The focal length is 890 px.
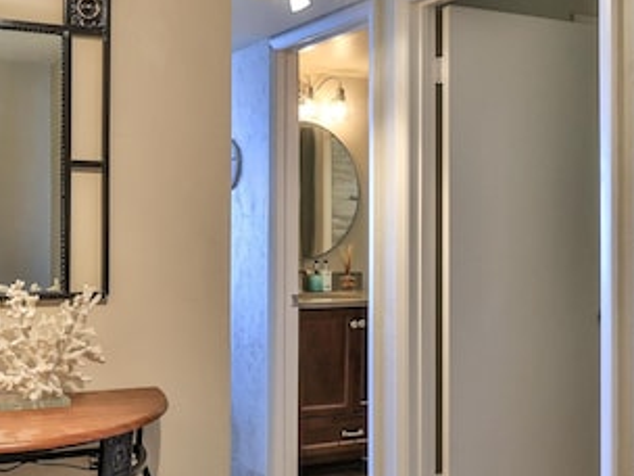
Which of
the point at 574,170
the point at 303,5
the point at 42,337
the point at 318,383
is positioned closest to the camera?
the point at 42,337

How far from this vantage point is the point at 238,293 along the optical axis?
4.44 metres

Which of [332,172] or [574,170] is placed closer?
[574,170]

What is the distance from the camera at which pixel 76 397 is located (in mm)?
2063

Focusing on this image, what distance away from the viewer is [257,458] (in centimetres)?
434

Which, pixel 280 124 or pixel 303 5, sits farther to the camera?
pixel 280 124

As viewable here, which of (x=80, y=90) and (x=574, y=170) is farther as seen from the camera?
(x=574, y=170)

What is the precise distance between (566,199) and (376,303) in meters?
0.84

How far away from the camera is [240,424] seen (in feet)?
14.7

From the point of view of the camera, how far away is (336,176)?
16.5 feet

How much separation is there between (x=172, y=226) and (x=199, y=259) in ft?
0.37

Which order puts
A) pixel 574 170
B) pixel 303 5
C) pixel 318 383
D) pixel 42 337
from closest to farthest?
pixel 42 337, pixel 303 5, pixel 574 170, pixel 318 383

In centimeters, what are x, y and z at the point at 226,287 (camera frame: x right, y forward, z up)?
(-24, 235, -13)

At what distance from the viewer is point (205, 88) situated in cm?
230

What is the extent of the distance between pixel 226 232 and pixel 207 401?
444 mm

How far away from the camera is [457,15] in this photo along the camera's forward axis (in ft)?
10.8

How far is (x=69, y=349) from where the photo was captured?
6.48ft

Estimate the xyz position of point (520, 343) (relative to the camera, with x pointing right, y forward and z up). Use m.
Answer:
(0.76, 3.44, -0.40)

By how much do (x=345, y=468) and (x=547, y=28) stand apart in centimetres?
252

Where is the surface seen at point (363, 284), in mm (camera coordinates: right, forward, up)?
(260, 5101, -265)

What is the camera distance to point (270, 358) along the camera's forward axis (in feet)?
13.8

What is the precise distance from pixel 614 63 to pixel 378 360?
1397mm

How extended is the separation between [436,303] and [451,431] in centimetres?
47
